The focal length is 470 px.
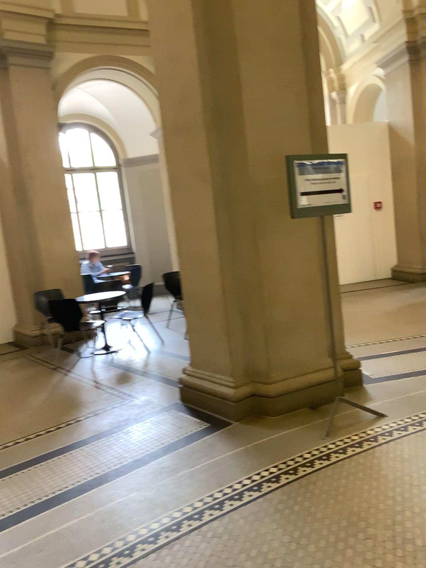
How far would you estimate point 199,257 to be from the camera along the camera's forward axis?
11.7 feet

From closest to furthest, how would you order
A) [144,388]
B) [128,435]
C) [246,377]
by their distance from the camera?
[128,435] → [246,377] → [144,388]

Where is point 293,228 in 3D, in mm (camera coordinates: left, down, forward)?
(-599, -407, 3592)

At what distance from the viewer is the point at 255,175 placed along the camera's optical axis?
3.41m

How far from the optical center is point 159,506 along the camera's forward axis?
8.12 ft

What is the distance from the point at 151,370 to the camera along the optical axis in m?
4.88

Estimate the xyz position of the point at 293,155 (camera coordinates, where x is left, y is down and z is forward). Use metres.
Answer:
(-0.59, -0.94, 3.53)

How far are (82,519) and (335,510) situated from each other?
128 centimetres

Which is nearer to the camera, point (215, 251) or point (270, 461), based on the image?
point (270, 461)

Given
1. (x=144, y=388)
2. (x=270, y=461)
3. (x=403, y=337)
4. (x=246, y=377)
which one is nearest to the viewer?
(x=270, y=461)

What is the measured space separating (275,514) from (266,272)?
1715 millimetres

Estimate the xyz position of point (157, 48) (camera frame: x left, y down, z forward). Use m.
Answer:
(0.41, -1.71, 3.48)

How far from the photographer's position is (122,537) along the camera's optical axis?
7.40 feet

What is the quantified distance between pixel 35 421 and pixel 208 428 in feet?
4.89

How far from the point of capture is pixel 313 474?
2.61 m

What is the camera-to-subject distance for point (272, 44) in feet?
11.2

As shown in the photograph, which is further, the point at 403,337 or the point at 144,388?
the point at 403,337

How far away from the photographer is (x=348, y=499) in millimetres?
2352

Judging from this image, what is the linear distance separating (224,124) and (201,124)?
6.3 inches

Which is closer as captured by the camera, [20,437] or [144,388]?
[20,437]

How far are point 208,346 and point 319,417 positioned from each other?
38.2 inches

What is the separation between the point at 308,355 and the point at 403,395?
754 millimetres

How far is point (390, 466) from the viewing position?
2.60m
